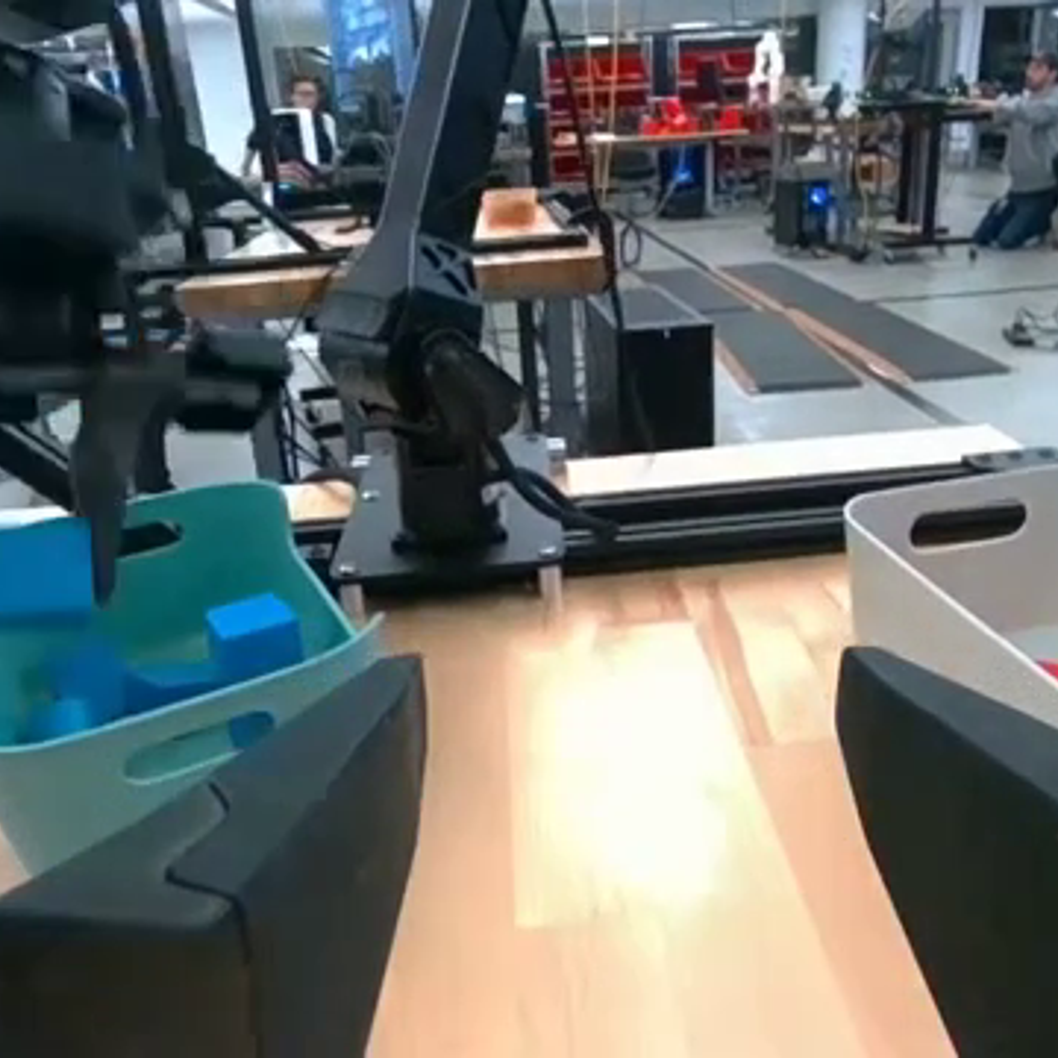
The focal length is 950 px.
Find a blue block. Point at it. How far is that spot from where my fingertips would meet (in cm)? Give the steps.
Where the fingertips would meet: pixel (649, 683), depth ≈ 10.9 cm
Blue block: pixel (257, 648), depth ≈ 37.9 cm
Forward = object depth - fingertip depth = 37.9 - 10.9 = 27.0 cm
Right of the fingertips ≈ -13.0 cm
Down from the fingertips ≈ 3.2 cm
Total distance = √(forward² + right² + down²) = √(27.0² + (-13.0)² + 3.2²) = 30.1 cm
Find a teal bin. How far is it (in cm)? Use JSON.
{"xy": [69, 789], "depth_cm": 29.4}
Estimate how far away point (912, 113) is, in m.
4.883
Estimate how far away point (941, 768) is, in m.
0.083
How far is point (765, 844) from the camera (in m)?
0.331
